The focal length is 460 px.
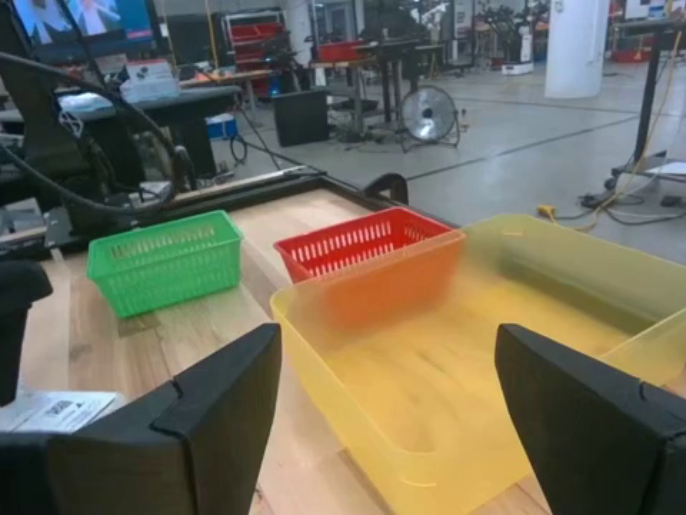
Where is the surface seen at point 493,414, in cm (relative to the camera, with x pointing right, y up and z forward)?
(9.9, -10.3, 30.2)

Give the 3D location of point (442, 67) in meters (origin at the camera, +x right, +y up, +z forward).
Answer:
(1.048, 1.992, 4.876)

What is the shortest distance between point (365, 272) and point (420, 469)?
18.9cm

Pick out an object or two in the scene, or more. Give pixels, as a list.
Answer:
- yellow plastic bin [532, 329]

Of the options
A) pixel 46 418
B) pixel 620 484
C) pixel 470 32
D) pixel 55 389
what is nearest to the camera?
pixel 620 484

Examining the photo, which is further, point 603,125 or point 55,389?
point 603,125

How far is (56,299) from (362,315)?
1.213 feet

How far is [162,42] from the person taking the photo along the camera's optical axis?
991 mm

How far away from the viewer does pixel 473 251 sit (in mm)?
428

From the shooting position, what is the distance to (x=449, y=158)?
4.04 meters

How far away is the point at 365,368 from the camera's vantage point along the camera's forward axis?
36.0 centimetres

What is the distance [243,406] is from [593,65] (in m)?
5.55

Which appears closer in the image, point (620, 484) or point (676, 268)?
point (620, 484)

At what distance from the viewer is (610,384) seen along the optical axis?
0.07 m

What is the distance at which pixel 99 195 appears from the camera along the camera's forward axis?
0.66 meters

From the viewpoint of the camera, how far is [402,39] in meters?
4.49

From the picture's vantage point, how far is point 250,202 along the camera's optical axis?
0.76 meters

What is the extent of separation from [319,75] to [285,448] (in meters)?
4.99
